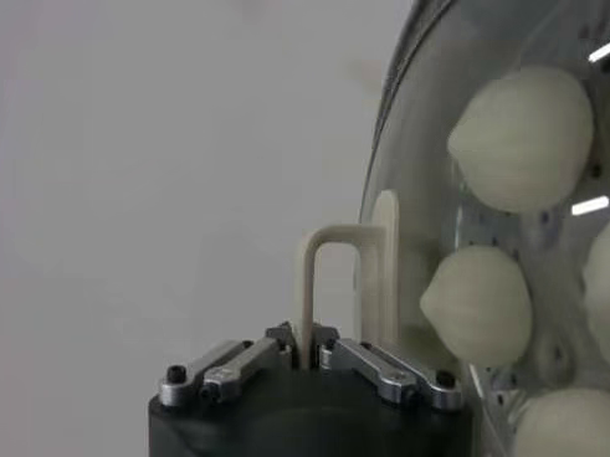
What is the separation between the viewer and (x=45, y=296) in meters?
0.45

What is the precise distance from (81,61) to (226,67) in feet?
0.66

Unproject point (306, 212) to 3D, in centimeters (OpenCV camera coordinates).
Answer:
(0.1, -2.0, 52.3)

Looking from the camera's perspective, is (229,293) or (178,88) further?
(178,88)

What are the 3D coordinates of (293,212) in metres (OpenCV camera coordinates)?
(-0.015, -0.020, 0.521)

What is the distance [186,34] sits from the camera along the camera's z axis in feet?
1.90

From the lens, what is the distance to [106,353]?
444mm

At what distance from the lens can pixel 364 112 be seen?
22.73 inches

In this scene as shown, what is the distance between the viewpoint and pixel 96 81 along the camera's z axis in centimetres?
53.9

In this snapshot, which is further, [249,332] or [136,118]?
[136,118]

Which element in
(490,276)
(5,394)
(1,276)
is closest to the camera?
(490,276)

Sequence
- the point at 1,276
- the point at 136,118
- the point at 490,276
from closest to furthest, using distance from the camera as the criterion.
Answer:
the point at 490,276 → the point at 1,276 → the point at 136,118

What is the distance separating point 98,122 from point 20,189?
0.13 m

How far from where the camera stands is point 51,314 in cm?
44.7

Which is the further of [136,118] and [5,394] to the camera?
[136,118]

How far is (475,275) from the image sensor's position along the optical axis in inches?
10.53

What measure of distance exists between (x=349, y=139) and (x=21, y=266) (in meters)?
0.44

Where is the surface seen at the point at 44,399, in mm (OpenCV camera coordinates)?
(-283, 185, 423)

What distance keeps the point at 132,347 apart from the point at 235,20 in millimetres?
473

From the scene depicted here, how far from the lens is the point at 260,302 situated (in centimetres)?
48.2

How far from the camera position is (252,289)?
485 mm

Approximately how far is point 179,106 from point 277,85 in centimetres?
13.9

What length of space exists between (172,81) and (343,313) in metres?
0.39
